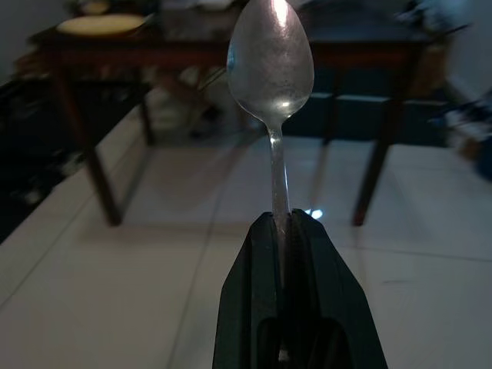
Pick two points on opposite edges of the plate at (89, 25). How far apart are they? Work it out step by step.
True size ≈ 22.8 cm
Endpoints: (57, 27), (143, 23)
Apparent size = √((143 − 57)² + (27 − 23)²) = 86 px
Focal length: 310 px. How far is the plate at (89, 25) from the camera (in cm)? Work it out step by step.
Depth = focal length × true size / apparent size = 310 × 22.8 / 86 = 82.2 cm
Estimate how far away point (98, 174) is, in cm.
101.7
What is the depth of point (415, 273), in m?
0.98
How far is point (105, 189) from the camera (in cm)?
106.1
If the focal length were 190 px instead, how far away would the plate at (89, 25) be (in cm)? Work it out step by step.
Depth = focal length × true size / apparent size = 190 × 22.8 / 86 = 50.4 cm
